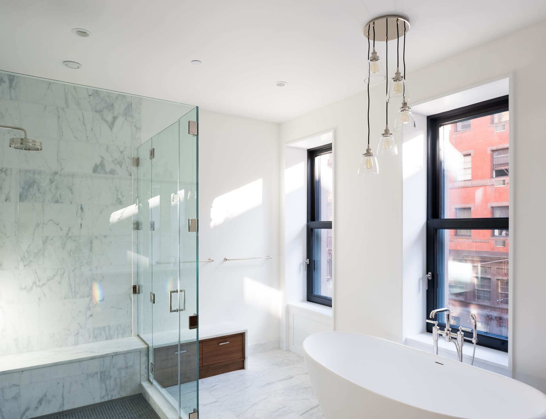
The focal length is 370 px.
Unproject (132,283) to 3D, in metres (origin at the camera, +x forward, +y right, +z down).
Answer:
(2.47, -0.94, 0.49)

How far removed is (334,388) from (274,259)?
2.19 m

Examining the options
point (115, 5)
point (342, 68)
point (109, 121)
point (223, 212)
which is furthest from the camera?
point (223, 212)

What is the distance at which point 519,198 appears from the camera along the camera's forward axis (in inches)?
87.6

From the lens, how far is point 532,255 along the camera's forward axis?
2.16 meters

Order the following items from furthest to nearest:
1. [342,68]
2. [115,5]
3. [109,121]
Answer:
[342,68], [109,121], [115,5]

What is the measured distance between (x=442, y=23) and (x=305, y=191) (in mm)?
2543

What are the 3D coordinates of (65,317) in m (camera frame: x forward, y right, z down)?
(2.23, -1.26, 0.66)

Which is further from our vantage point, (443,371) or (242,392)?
(242,392)

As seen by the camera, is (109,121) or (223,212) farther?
(223,212)

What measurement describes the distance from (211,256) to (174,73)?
183cm

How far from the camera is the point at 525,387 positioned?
1.96 m

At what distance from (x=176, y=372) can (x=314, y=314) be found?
1.78 metres

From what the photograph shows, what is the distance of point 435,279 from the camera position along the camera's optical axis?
304cm

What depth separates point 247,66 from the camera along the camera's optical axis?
2.78m

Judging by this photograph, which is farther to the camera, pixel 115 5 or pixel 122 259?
pixel 122 259

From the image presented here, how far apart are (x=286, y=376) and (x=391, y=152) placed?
242 cm

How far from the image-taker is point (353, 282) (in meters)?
3.35

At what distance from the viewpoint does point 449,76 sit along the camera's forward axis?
2.62 m

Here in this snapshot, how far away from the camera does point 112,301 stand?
2398 mm

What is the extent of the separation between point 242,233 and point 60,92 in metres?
2.32

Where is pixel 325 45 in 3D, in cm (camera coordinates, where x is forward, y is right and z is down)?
(244, 35, -109)

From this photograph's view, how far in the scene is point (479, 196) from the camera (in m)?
2.78
